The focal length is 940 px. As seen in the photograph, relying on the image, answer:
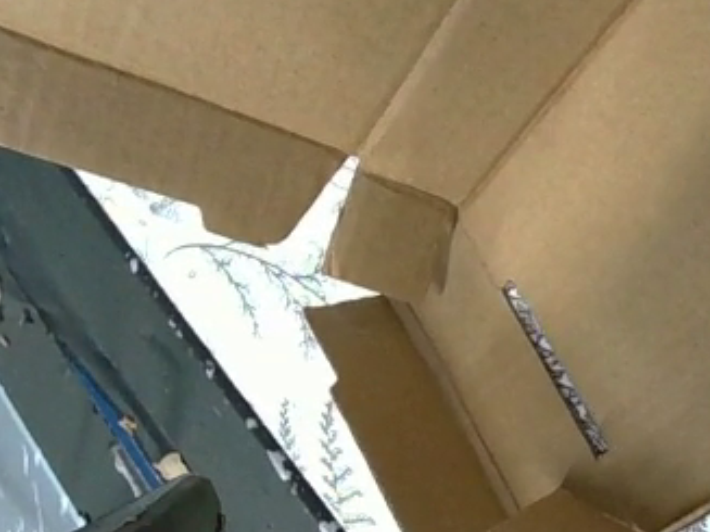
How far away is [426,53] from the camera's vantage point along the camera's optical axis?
0.163m

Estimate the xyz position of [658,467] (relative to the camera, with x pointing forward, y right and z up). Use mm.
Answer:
(161, 54, -36)

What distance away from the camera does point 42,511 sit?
1.345 feet

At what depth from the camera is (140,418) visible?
0.328 metres

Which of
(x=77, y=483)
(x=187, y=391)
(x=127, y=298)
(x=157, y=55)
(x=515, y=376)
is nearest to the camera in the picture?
(x=157, y=55)

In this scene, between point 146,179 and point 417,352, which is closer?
point 146,179

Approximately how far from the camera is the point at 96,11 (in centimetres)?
16.0

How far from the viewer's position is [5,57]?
0.543 feet

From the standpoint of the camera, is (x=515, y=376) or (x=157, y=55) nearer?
(x=157, y=55)

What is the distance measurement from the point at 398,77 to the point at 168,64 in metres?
0.038

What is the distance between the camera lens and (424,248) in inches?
7.66

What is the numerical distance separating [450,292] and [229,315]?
97 millimetres

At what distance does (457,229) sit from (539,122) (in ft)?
0.099

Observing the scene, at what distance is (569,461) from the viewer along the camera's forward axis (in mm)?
176

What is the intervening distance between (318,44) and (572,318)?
0.066m

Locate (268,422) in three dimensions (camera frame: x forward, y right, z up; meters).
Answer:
(0.269, -0.024, -0.045)

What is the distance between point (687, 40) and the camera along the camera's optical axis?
5.92 inches

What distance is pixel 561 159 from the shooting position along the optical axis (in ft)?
0.566

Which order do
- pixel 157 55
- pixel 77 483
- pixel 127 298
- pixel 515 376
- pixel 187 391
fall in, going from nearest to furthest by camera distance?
pixel 157 55
pixel 515 376
pixel 187 391
pixel 127 298
pixel 77 483

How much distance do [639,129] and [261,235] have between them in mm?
73

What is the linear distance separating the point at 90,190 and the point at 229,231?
0.163 m

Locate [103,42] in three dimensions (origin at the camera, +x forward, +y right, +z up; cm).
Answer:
(16.4, -4.0, 3.5)

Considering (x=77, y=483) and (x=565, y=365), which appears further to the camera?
(x=77, y=483)
